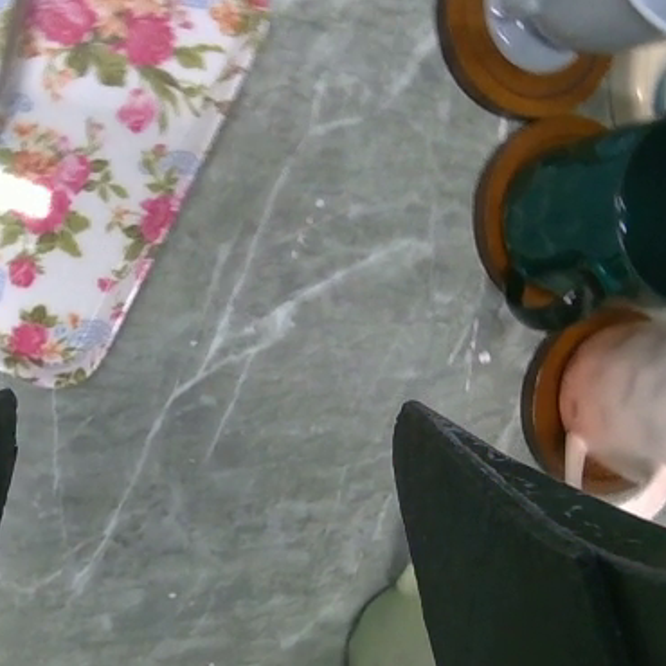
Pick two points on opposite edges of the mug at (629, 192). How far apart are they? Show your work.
Actual size: about 7.8 cm
Opposite edges: (620, 128), (647, 304)
Size in the image = sqrt((647 - 620)^2 + (304 - 128)^2) = 178 px
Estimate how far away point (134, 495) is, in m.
0.341
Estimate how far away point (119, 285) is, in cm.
32.4
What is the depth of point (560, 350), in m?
0.389
